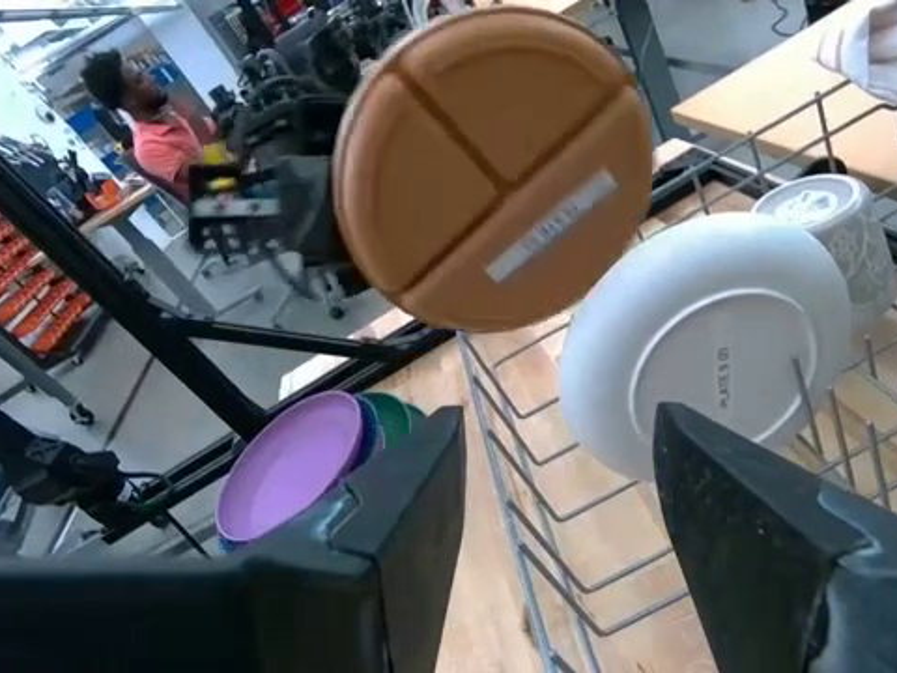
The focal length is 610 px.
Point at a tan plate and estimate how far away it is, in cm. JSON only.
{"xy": [484, 169], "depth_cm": 31.1}
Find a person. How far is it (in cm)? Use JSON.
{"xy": [141, 113], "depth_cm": 280.0}
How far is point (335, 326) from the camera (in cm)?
294.5
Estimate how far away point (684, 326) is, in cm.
33.5
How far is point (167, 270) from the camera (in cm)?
385.1
